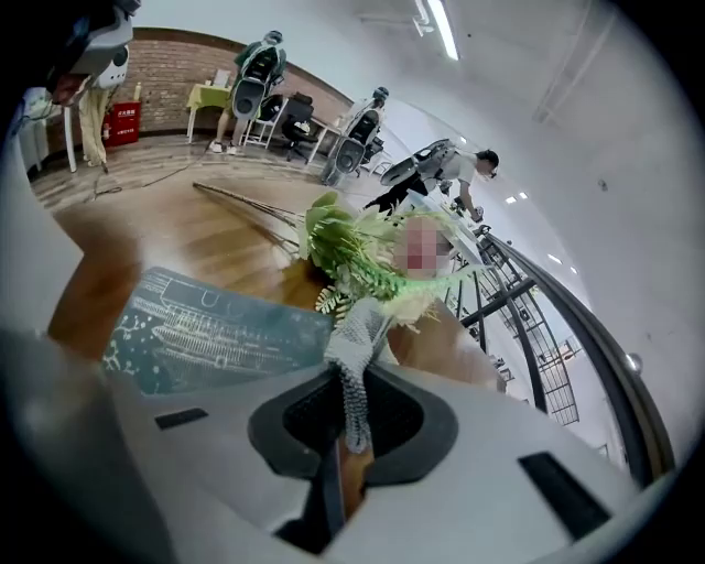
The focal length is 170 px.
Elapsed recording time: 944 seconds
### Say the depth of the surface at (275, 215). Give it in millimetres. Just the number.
170

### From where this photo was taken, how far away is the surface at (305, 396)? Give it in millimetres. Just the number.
62

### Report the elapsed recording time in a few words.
944 seconds

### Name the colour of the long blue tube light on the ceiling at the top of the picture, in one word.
White

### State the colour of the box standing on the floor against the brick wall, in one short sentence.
The box is red.

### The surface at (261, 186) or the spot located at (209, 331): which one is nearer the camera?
spot located at (209, 331)

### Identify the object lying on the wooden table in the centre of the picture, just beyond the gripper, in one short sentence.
It is a bunch of artificial-looking flowers and green leaves.

